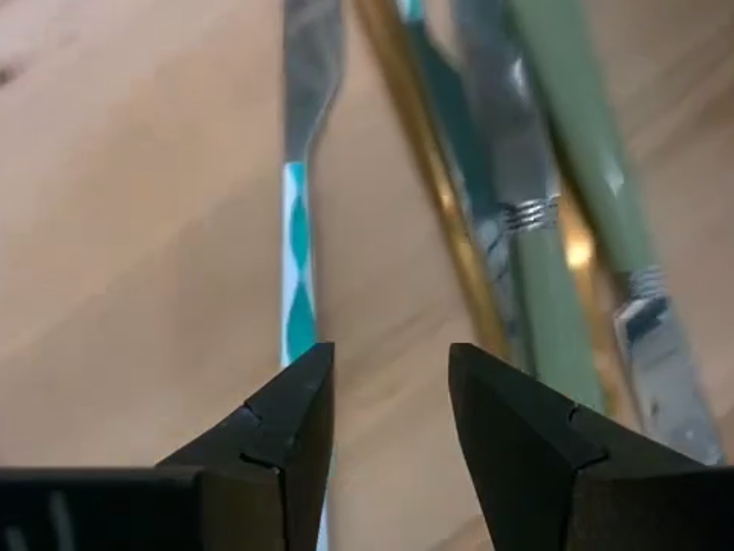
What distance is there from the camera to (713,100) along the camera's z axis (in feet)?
0.53

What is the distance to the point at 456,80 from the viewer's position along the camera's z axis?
6.10 inches

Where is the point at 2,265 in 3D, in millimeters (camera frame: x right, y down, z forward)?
(-110, -3, 145)

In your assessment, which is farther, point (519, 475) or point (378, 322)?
point (378, 322)

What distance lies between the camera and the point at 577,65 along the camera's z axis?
0.515 ft

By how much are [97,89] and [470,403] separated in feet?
0.46

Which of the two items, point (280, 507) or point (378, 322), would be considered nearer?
point (280, 507)

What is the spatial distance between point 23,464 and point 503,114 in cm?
18.1

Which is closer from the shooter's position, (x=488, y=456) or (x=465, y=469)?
(x=488, y=456)

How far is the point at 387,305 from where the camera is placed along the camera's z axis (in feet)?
0.50

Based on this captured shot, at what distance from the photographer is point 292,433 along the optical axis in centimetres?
6.4

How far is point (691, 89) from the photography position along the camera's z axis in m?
0.16

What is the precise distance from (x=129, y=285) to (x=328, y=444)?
0.301 feet

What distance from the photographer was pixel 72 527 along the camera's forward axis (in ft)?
0.11

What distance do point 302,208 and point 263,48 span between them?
0.05 m

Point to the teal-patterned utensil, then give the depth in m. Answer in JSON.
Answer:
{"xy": [300, 230], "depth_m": 0.150}

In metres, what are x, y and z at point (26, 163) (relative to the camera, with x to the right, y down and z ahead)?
(-0.103, -0.034, 0.146)

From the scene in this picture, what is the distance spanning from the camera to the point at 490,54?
0.16 m
